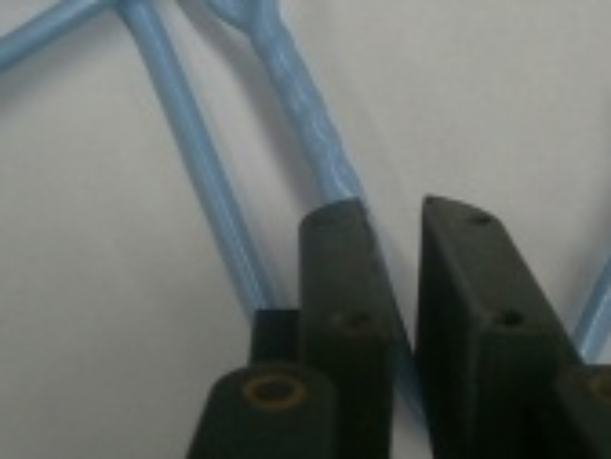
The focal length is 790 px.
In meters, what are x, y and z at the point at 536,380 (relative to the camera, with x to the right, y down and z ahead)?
(0.021, 0.014, 0.071)

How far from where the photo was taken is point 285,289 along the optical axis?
0.391 feet

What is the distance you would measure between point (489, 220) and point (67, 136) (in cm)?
6.7

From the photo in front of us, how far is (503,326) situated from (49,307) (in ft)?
0.236

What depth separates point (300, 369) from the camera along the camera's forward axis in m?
0.071

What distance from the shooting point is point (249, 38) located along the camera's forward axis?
0.127m

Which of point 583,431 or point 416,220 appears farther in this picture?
point 416,220

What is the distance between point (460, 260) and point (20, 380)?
69mm

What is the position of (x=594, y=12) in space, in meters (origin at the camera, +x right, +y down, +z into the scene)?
(0.048, -0.036, 0.131)

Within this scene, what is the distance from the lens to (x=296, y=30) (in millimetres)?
128

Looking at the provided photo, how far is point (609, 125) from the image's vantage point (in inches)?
4.99

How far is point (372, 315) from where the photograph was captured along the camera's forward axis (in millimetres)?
75

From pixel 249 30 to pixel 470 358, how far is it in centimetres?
7.4

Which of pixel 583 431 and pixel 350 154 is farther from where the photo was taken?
pixel 350 154

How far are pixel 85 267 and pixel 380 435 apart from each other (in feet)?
0.204

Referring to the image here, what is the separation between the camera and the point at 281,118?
12.5 centimetres

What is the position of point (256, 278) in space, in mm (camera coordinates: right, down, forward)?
(-7, 7, 118)

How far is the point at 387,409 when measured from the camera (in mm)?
72

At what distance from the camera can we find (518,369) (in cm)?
7.1
